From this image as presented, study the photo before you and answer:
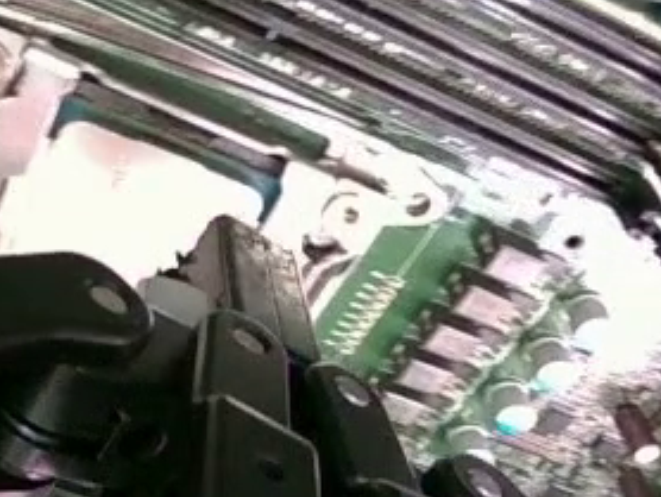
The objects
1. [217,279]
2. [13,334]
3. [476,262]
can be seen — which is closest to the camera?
[13,334]

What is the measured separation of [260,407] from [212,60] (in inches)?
2.94

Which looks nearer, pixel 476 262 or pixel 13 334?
pixel 13 334

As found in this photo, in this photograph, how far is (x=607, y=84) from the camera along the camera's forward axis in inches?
6.83

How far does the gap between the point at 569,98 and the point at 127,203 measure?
0.259 feet

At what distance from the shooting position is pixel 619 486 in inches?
9.17

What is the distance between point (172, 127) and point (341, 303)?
5.4 centimetres

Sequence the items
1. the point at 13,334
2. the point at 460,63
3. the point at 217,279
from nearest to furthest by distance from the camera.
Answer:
1. the point at 13,334
2. the point at 217,279
3. the point at 460,63

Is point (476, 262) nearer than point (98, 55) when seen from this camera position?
No

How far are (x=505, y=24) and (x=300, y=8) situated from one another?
0.111 ft

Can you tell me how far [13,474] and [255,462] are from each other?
33 mm

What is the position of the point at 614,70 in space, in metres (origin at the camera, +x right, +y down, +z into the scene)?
(0.046, -0.029, 0.171)

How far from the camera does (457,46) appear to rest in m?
0.17

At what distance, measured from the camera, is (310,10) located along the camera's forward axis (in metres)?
0.16

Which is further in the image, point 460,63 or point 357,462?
point 460,63

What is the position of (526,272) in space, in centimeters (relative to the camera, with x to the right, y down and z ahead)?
(3.7, 0.5, 19.0)

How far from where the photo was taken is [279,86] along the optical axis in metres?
0.17

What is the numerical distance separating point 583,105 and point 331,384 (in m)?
0.07

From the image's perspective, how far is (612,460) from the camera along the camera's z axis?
9.09 inches

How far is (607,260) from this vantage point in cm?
19.8

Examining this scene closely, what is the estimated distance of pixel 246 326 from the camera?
13.1 cm

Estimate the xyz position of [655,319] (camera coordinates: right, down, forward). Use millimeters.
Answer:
(66, 15, 208)

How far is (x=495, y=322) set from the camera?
0.20 metres
